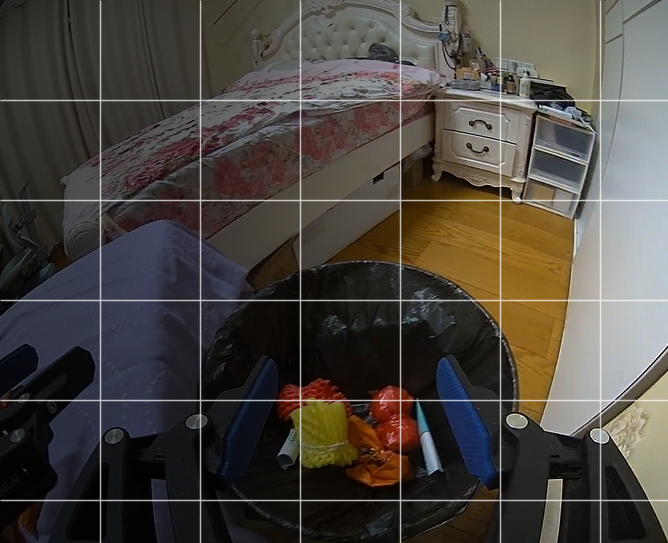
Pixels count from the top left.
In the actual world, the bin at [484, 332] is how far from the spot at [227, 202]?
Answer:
around 26.4 inches
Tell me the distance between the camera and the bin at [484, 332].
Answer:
around 9.6 inches
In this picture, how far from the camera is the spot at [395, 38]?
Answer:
around 59.7 inches
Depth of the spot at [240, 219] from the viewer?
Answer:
around 30.6 inches
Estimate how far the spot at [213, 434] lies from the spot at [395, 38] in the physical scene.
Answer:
around 85.4 inches
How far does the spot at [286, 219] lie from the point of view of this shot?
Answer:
around 36.1 inches
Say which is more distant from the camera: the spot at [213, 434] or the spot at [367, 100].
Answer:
the spot at [367, 100]
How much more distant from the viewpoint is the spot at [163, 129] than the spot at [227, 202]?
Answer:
around 15.6 inches
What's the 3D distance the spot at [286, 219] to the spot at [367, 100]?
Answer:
around 21.5 inches
